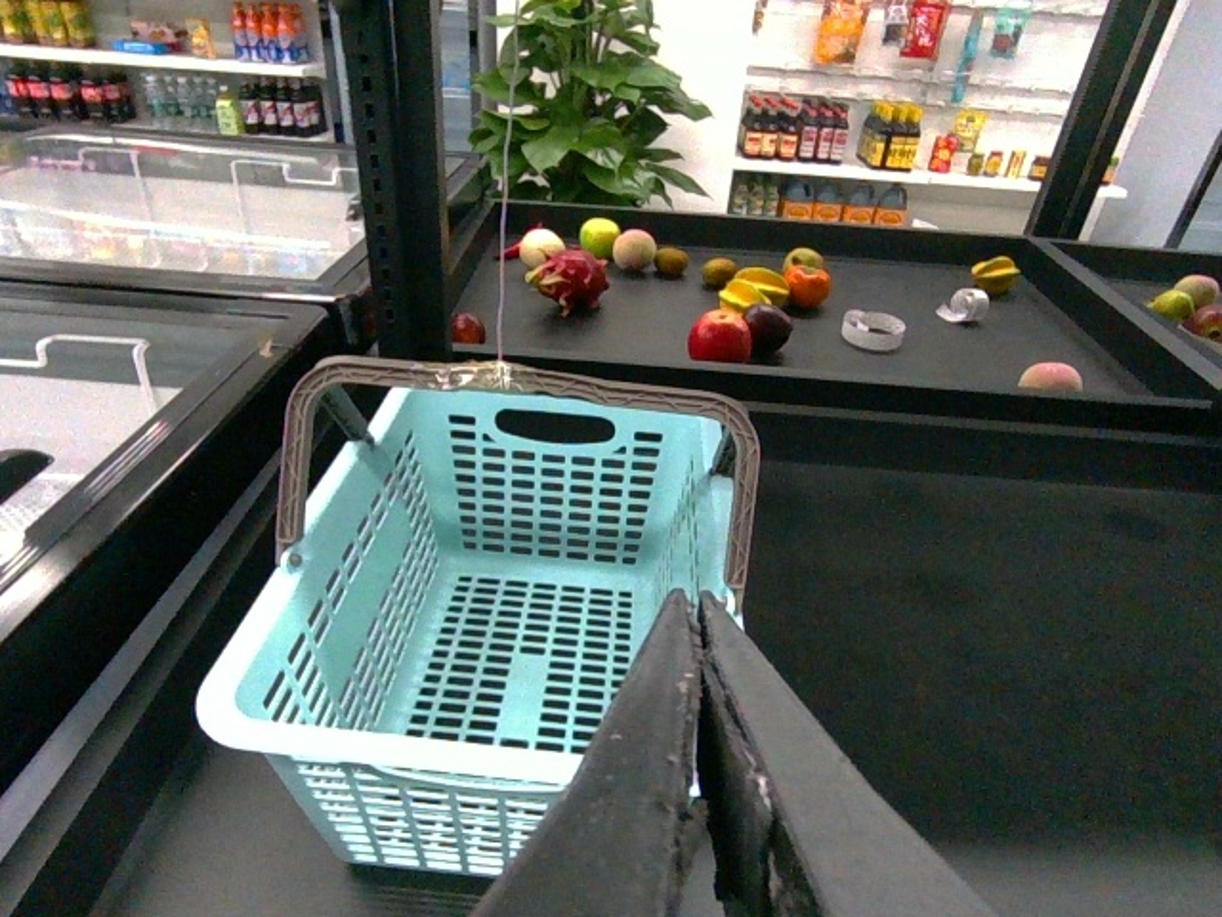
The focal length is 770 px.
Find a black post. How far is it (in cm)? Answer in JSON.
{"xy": [392, 172], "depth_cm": 82.3}
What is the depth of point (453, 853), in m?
0.472
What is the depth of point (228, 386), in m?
0.730
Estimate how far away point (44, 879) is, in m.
0.435
